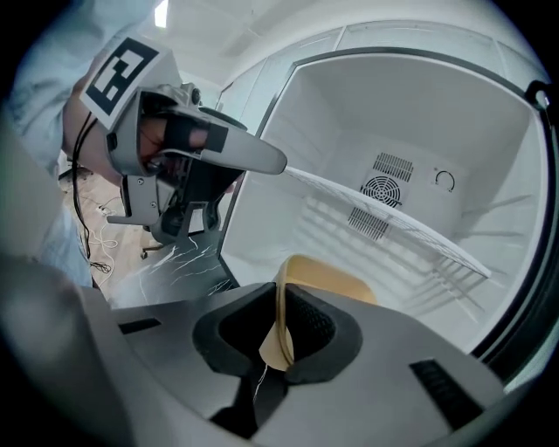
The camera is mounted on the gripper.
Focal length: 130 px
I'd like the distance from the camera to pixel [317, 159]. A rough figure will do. 0.32 m
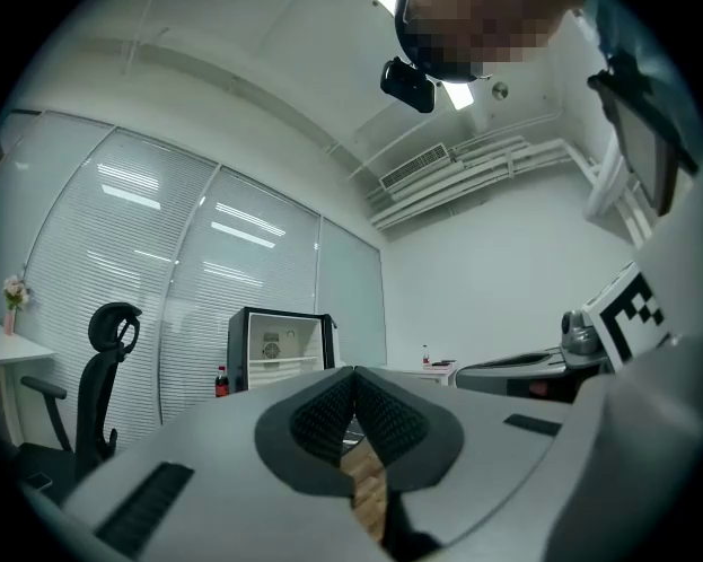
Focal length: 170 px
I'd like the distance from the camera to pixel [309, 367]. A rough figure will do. 0.86 m
